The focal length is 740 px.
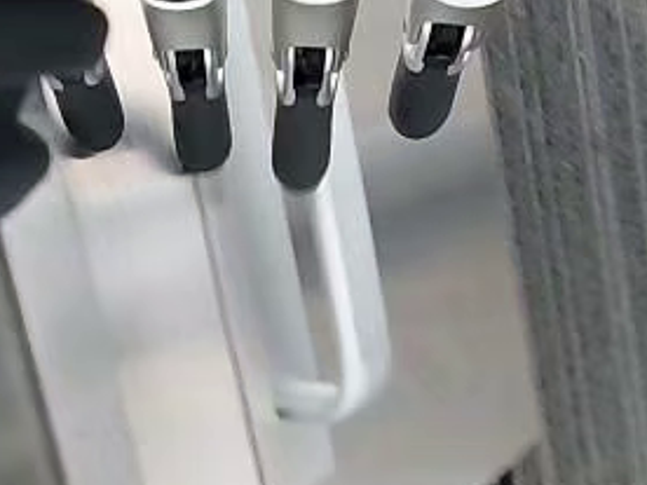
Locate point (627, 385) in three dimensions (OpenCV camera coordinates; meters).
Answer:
(0.260, 0.125, 0.680)

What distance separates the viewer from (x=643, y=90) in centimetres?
62.6

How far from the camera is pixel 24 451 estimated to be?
115mm

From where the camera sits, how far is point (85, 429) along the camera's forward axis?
0.398 ft

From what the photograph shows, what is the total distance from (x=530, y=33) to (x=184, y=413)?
596mm

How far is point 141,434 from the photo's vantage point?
13.1cm

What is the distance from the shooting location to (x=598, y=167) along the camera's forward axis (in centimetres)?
65.5

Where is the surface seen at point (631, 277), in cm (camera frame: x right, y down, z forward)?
(25.5, 3.0, 66.0)

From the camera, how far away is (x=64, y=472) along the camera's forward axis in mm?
118

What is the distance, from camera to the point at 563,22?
0.64 m

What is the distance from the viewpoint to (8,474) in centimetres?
11.3

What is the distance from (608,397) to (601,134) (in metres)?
0.23

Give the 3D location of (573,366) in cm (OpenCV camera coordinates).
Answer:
(22.2, 11.3, 70.1)

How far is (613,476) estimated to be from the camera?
2.307 feet

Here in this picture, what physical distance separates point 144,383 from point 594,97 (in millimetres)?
591

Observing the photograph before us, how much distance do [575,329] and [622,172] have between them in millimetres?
144
